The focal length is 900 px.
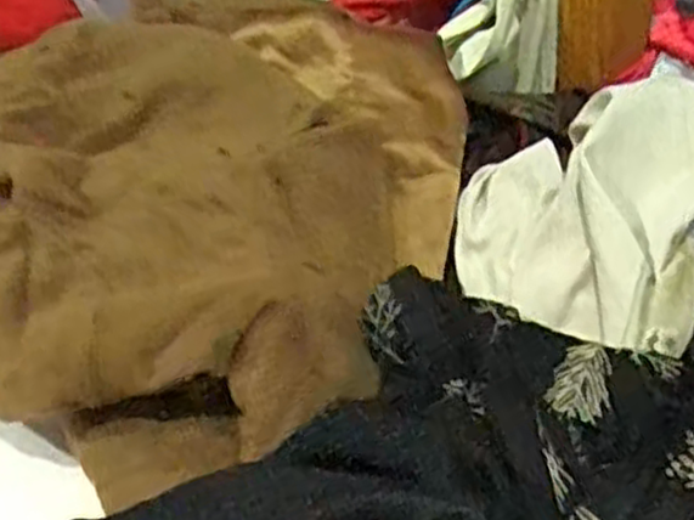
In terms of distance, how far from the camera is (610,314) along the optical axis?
1.786 ft

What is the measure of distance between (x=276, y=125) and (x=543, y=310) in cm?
25.1

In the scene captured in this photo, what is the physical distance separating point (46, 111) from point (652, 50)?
519 mm

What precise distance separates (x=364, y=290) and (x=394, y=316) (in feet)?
0.099

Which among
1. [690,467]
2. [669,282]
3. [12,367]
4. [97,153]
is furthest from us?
[97,153]

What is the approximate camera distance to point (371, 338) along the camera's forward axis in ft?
1.902

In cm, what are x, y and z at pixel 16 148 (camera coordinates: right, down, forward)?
(-27.5, -9.3, 76.1)

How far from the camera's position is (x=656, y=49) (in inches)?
28.46

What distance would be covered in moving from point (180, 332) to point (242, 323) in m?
0.038

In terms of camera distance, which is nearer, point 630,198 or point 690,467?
point 690,467

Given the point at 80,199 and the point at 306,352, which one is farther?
the point at 80,199

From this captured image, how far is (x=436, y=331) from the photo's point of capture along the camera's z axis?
0.580 m

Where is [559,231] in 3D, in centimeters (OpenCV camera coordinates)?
(14.0, -1.9, 59.0)

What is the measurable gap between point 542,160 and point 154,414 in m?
0.317

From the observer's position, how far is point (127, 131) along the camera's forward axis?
0.761 meters

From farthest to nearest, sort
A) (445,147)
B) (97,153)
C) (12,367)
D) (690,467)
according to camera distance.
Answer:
(97,153)
(445,147)
(12,367)
(690,467)

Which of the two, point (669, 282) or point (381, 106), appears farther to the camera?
point (381, 106)

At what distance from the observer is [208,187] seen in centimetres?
67.9

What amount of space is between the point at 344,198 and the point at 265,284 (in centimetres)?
10.5

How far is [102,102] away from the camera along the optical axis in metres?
0.774

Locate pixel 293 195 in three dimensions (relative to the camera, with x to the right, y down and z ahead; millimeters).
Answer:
(-38, -47, 644)

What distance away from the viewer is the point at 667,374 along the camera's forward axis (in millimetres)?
502

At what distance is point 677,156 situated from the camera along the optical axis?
57.3cm
